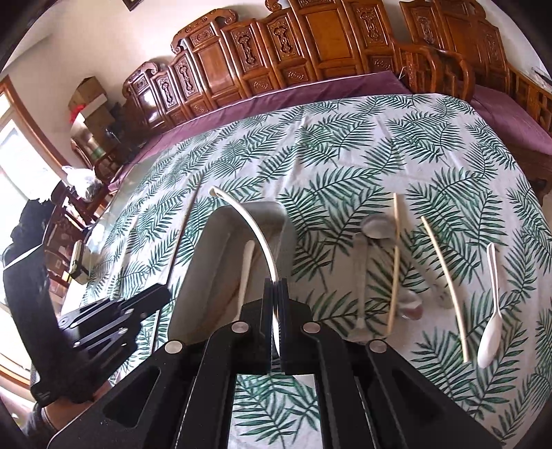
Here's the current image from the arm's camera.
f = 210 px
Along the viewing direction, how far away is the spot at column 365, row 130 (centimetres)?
Roughly 37.3 centimetres.
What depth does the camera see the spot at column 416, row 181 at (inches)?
10.5 inches or so.
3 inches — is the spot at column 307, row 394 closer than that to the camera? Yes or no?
No
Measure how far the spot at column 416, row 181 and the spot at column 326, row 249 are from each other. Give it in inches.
Looks like 7.1 inches.
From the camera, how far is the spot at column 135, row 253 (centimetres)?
Estimated at 42.6 centimetres.
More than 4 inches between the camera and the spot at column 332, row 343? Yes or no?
No
